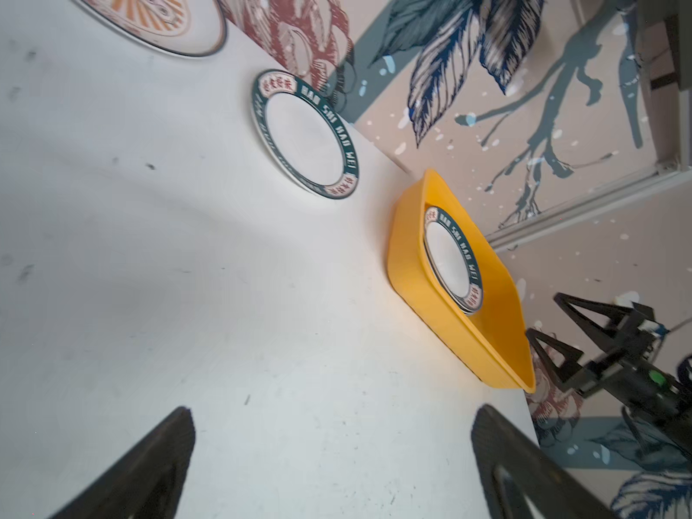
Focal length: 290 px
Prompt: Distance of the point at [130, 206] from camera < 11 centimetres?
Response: No

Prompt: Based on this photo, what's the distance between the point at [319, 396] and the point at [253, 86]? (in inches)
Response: About 12.6 inches

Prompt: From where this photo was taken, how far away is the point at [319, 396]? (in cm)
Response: About 27.6 centimetres

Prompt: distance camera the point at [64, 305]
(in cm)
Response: About 16.5 centimetres

